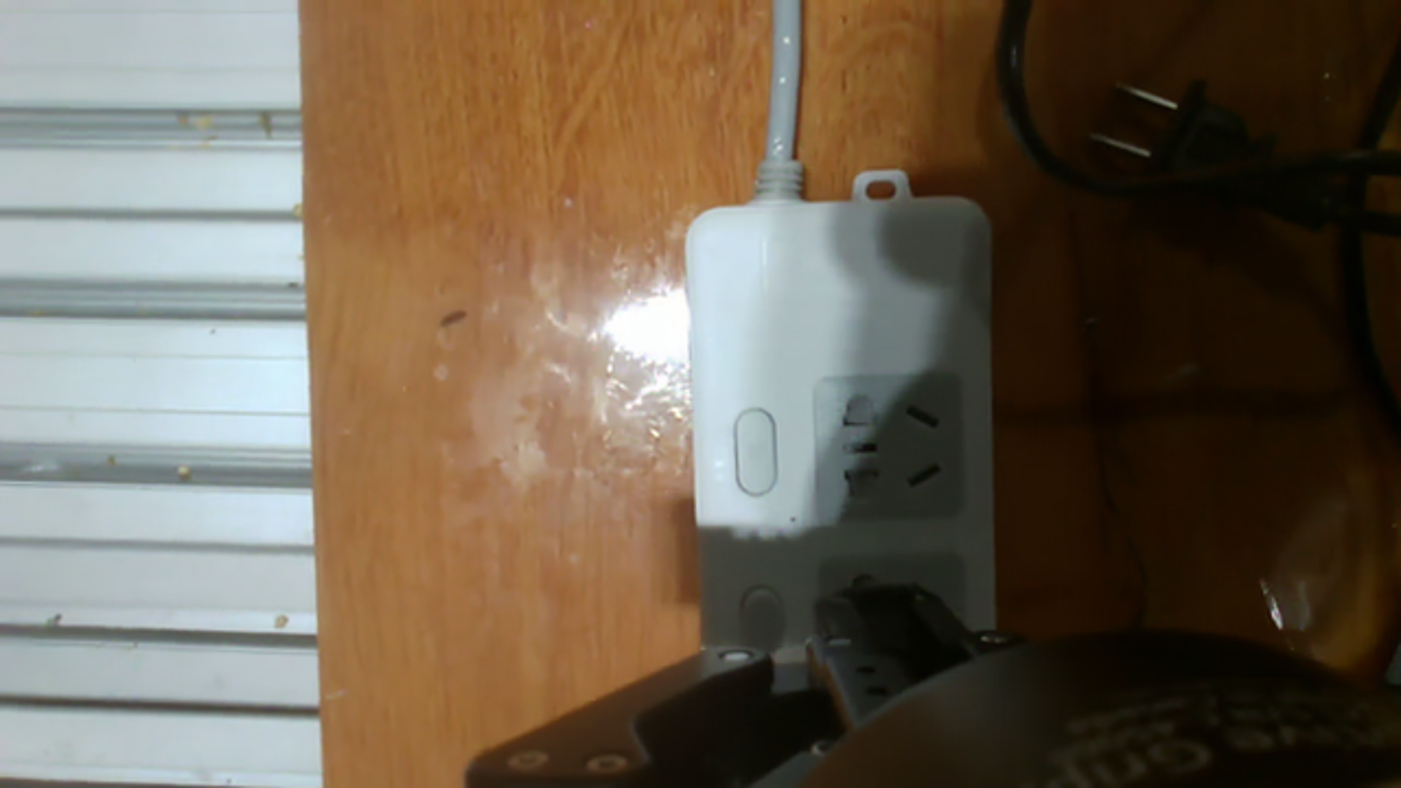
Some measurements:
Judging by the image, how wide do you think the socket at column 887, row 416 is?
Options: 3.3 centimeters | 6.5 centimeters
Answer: 3.3 centimeters
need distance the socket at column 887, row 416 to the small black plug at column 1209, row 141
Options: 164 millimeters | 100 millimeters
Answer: 100 millimeters
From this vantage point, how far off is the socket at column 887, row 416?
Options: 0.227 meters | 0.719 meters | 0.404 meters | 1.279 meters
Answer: 0.227 meters
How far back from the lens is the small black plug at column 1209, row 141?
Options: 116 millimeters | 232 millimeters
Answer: 232 millimeters
